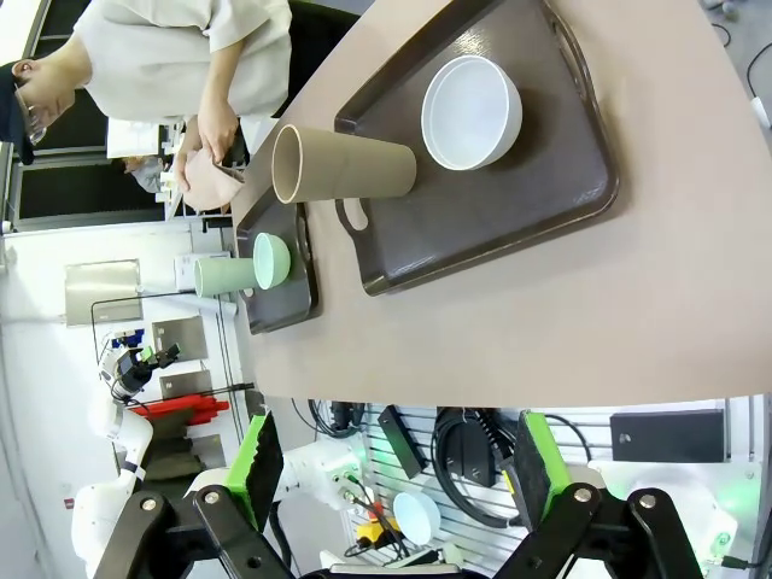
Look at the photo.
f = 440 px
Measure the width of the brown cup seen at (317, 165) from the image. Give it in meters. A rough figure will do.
0.07

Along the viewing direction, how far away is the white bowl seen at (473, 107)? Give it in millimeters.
426

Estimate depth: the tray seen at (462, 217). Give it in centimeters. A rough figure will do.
48

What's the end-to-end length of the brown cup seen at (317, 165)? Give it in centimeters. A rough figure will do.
17

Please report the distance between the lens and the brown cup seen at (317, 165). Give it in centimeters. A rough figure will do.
44

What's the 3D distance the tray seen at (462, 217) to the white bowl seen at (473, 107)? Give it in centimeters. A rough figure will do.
12

